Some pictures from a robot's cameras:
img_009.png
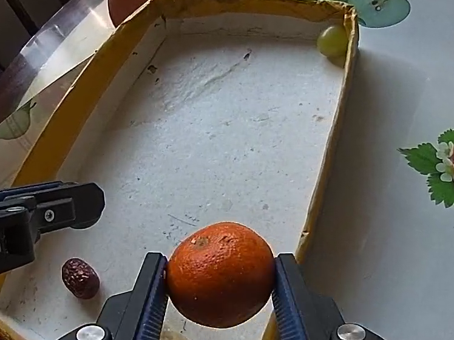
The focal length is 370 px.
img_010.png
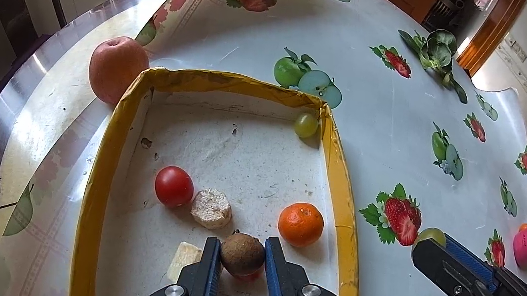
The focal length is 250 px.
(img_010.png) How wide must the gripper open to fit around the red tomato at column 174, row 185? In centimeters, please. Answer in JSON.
{"value_cm": 2.9}

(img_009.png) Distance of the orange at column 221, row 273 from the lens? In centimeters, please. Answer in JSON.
{"value_cm": 10.2}

